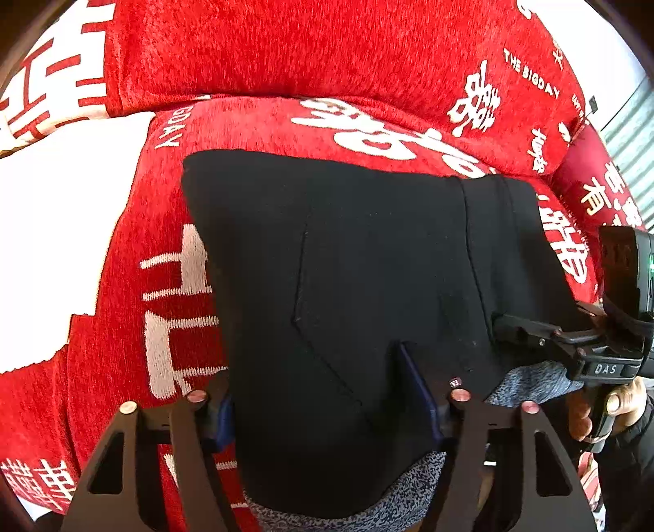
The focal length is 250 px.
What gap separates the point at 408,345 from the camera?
0.114m

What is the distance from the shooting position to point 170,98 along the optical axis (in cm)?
24.6

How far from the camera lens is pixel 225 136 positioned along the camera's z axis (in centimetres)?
23.9

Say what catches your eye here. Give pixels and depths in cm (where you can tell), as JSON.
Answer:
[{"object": "black pants", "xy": [367, 265], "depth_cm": 12.8}, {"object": "red sofa", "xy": [286, 49]}]

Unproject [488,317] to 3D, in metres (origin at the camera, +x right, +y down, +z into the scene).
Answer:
(0.110, 0.027, 0.147)

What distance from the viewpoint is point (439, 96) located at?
1.180ft

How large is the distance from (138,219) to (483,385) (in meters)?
0.284

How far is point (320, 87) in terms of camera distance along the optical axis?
0.320 meters

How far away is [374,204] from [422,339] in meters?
0.081

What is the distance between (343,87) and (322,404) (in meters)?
0.430

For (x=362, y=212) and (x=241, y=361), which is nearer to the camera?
(x=241, y=361)

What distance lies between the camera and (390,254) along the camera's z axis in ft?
0.448

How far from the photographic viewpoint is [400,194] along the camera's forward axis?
0.509 ft

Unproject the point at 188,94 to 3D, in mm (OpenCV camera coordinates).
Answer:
(-206, -271, 258)

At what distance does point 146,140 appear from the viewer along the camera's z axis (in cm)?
21.7

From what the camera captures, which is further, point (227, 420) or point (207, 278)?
point (207, 278)

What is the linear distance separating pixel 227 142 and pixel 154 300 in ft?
0.626

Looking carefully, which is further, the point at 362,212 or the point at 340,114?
the point at 340,114
